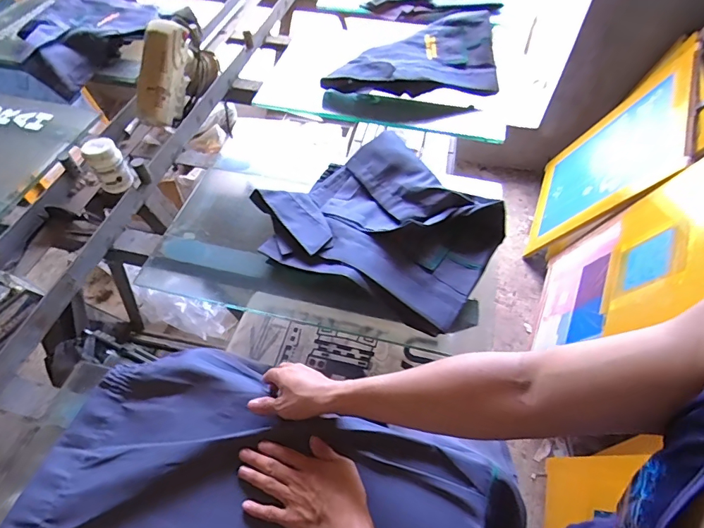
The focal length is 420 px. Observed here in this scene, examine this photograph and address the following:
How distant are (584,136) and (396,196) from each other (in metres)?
1.596

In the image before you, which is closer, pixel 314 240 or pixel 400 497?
pixel 400 497

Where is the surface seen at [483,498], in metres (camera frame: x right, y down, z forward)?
(0.169, 0.301, 0.544)

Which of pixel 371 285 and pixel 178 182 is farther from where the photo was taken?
pixel 178 182

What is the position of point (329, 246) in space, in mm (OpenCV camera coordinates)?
(-40, -31, 732)

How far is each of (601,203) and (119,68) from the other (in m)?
1.613

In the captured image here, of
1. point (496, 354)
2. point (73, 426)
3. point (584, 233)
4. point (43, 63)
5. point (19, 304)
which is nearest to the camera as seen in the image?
point (496, 354)

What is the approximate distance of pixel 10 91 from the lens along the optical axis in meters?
1.070

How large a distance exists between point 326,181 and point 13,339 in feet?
1.907

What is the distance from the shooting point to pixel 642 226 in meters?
1.348

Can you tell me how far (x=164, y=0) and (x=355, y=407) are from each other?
5.529ft

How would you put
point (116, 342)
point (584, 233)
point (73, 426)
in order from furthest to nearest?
point (584, 233) > point (116, 342) > point (73, 426)

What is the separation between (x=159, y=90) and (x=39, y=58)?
0.493 m

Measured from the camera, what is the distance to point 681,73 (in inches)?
60.47

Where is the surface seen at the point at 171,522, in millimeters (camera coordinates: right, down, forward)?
(-223, 319, 525)

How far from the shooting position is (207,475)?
551 millimetres

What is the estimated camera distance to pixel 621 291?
1217 mm

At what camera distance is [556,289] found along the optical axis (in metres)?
1.556

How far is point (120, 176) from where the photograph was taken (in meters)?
0.854

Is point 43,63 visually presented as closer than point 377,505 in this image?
No

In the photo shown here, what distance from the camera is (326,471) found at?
0.533 m

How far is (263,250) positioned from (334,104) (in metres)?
0.499

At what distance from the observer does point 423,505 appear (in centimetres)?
54.0
